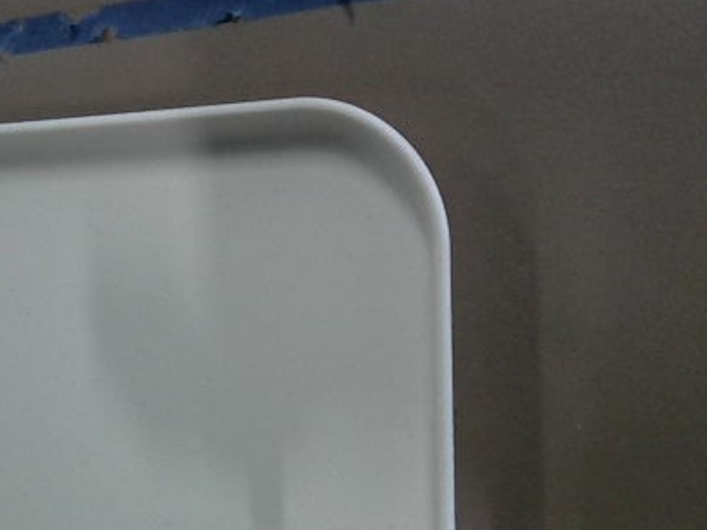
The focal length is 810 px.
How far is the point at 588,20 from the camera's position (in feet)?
0.59

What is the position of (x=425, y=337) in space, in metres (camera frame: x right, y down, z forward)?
(0.017, 0.017, 0.189)

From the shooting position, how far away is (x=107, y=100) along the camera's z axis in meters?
0.22

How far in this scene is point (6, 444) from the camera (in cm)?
22.6

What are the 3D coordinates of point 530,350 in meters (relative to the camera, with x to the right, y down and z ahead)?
(0.040, 0.019, 0.185)

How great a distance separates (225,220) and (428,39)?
0.07m

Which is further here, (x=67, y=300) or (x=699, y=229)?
(x=67, y=300)

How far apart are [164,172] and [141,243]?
0.02 metres

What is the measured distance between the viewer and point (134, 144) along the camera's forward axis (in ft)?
0.69

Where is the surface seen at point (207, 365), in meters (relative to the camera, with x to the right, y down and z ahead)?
(-0.037, 0.026, 0.208)

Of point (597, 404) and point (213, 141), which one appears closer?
point (597, 404)

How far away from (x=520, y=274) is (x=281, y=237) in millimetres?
58

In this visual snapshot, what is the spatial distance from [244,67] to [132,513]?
12.0 cm

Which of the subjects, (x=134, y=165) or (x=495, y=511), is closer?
(x=495, y=511)

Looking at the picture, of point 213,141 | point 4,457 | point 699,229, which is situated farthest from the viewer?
point 4,457

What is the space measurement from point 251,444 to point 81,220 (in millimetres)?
76

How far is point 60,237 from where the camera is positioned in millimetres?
220

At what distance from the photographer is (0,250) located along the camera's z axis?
0.743 feet

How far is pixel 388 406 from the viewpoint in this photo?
7.60 inches

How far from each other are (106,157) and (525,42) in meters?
0.11

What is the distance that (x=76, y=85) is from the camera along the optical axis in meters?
0.22

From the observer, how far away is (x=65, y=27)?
0.22 meters

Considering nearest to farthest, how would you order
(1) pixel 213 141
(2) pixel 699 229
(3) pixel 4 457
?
(2) pixel 699 229 < (1) pixel 213 141 < (3) pixel 4 457
